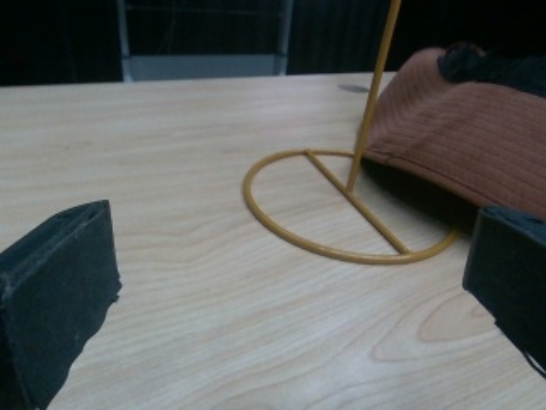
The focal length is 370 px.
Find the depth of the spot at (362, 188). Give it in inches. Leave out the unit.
12.0

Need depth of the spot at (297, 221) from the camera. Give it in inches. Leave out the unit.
10.1

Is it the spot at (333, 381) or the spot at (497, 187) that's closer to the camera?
spot at (333, 381)

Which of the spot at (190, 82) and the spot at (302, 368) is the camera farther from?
spot at (190, 82)

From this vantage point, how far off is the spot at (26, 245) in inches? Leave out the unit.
2.6

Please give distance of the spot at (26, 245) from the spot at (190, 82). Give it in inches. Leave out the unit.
19.9

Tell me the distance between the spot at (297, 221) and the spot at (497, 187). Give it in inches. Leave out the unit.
4.9

